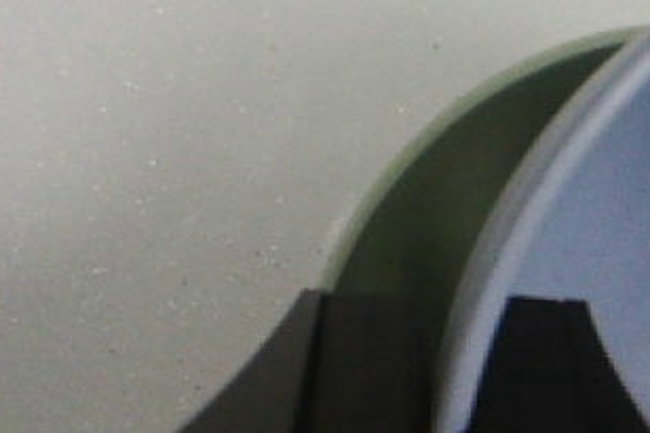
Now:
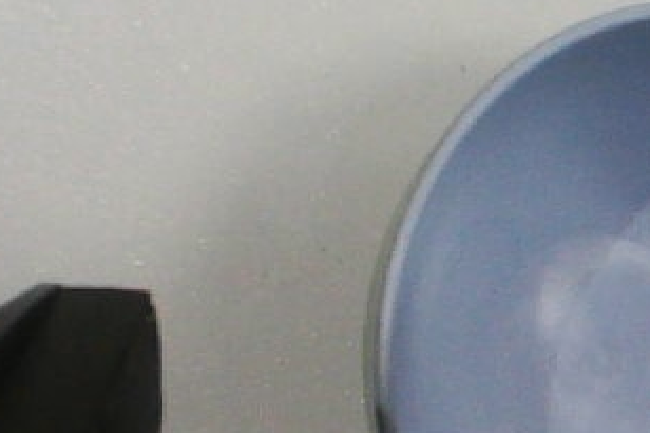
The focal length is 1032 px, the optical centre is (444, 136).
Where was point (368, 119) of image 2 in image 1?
[311, 103]
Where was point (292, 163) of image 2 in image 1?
[218, 151]
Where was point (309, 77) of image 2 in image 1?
[243, 49]
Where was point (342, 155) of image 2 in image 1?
[279, 144]
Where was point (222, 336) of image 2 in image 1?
[125, 354]
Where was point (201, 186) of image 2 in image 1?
[107, 174]
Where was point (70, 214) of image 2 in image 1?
out of view
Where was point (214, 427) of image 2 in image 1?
out of view
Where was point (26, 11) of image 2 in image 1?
out of view
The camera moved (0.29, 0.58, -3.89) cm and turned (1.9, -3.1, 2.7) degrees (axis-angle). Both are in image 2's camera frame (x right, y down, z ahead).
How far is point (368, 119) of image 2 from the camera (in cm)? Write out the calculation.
Same point in image 1: (311, 103)
Lens distortion: small
With the camera's turn undone = (311, 103) rotated by (-1.9, 3.1, -2.7) degrees = (367, 142)
Disparity in y = 142 - 119 = 23 px
Pixels from centre = 142 - 136 = 6 px
Depth = (focal length * move down - pixels from centre * move ahead) / disparity = (1032 * 0.58 - 6 * (-3.89)) / 23 = (598.56 - (-23.34)) / 23 = 621.9 / 23 = 27.0 cm
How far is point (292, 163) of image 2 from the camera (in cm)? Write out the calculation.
Same point in image 1: (218, 151)
Lens distortion: small
With the camera's turn undone = (218, 151) rotated by (-1.9, 3.1, -2.7) degrees = (277, 194)
Disparity in y = 194 - 163 = 31 px
Pixels from centre = 194 - 136 = 58 px
Depth = (focal length * move down - pixels from centre * move ahead) / disparity = (1032 * 0.58 - 58 * (-3.89)) / 31 = (598.56 - (-225.62)) / 31 = 824.18 / 31 = 26.6 cm
